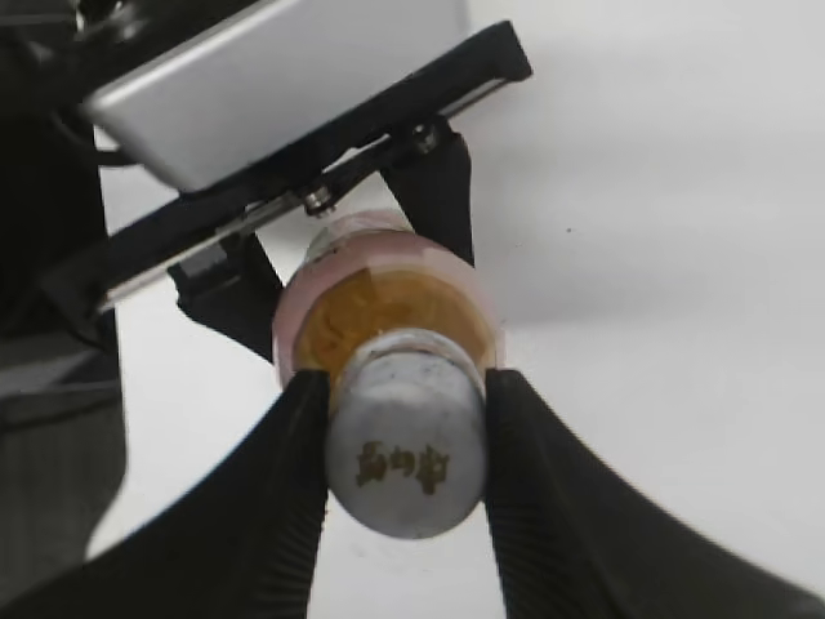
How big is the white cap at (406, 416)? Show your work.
Real size ≈ 3.6 cm
Opposite edges: (406, 329), (406, 538)
Size in the image = 538 - 329 = 209 px
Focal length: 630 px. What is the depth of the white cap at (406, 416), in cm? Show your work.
Depth = focal length * real size / size in the image = 630 * 3.6 / 209 = 10.9 cm
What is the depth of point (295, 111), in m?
0.104
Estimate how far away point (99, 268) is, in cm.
17.2
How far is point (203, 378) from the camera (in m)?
0.324
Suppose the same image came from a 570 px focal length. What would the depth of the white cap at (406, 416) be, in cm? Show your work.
Depth = focal length * real size / size in the image = 570 * 3.6 / 209 = 9.8 cm
